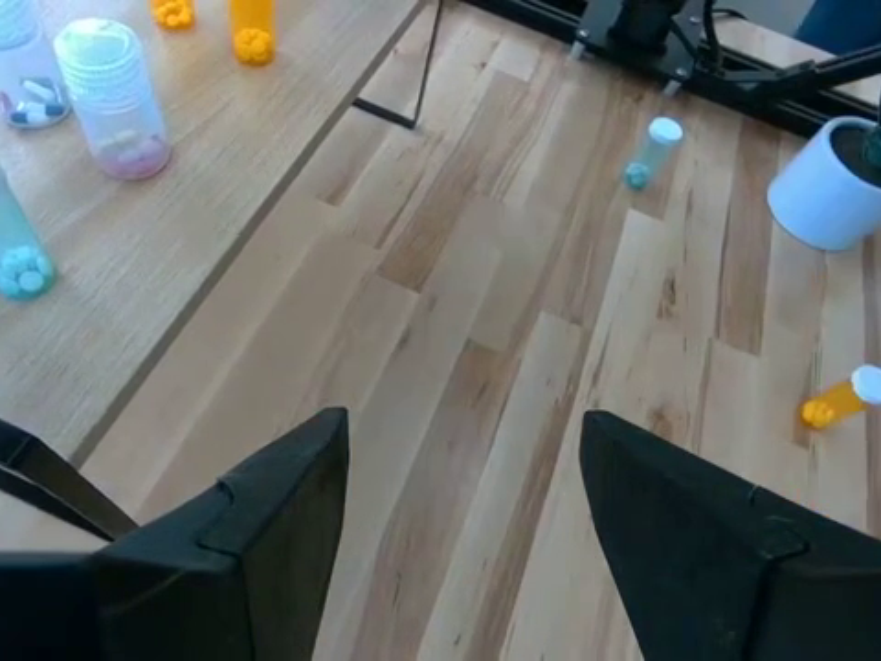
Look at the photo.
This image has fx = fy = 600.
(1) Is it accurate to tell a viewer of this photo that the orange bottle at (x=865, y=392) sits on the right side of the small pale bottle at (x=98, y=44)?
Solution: Yes
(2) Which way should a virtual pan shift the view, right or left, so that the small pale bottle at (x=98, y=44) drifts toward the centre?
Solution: Left
